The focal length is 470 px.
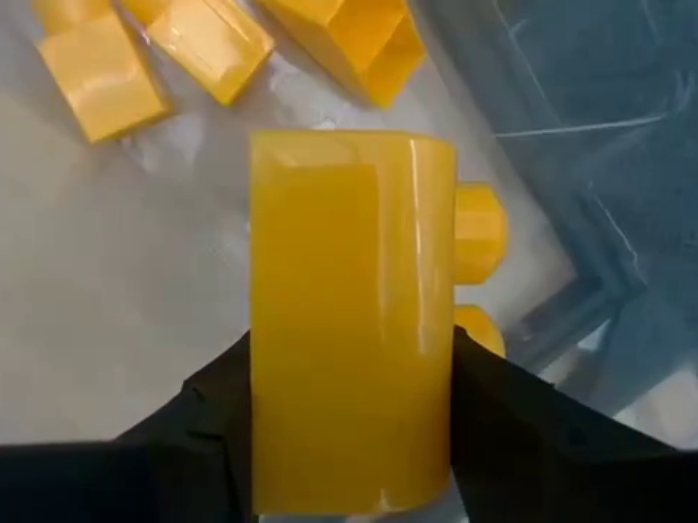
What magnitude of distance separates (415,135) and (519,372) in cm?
4.4

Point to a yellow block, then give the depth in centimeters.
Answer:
(348, 320), 7.8 centimeters

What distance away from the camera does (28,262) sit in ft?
0.694

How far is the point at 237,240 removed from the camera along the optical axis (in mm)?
235

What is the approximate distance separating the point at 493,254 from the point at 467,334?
0.019 meters

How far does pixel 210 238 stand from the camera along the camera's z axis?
23.1 cm

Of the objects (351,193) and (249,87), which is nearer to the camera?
(351,193)

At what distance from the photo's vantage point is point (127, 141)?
208 mm

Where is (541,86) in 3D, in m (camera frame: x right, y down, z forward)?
(0.102, -0.093, 0.256)

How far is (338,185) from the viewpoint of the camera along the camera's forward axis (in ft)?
0.256

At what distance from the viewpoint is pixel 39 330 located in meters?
0.221

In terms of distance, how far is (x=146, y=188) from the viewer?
216 mm

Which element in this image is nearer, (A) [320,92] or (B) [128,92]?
(B) [128,92]

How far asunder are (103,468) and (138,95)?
0.172 metres

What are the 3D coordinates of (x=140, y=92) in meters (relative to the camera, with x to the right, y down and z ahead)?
(-0.079, -0.065, 0.172)

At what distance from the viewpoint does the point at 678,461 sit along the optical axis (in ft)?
0.141

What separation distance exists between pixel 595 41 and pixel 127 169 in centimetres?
24.9
